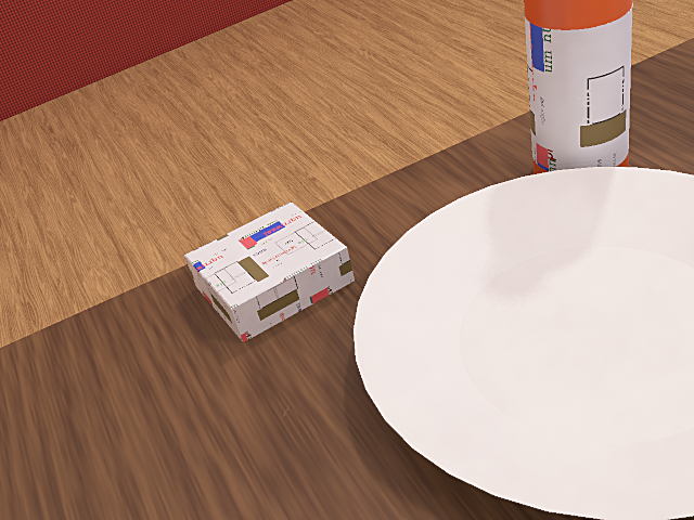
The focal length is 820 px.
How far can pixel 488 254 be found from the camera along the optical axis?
495mm

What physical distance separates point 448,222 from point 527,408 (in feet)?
0.47

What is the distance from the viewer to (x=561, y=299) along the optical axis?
459mm

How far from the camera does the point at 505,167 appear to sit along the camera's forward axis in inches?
22.88

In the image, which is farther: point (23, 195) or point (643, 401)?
point (23, 195)

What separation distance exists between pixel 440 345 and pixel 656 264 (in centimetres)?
13.5

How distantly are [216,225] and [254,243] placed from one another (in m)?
1.80

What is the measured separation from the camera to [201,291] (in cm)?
53.0

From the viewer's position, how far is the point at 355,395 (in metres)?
0.44

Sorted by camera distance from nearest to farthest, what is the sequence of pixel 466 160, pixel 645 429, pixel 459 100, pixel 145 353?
pixel 645 429 → pixel 145 353 → pixel 466 160 → pixel 459 100

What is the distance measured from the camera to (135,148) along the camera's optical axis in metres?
2.75

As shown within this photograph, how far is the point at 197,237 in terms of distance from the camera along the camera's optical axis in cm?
225.5

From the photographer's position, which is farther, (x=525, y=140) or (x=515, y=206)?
(x=525, y=140)

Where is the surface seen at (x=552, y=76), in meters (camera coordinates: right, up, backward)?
(0.124, 0.111, -0.494)

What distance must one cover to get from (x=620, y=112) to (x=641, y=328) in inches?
5.96

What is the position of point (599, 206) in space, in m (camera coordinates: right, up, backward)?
(0.155, 0.033, -0.503)

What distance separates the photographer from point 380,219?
56.0 cm
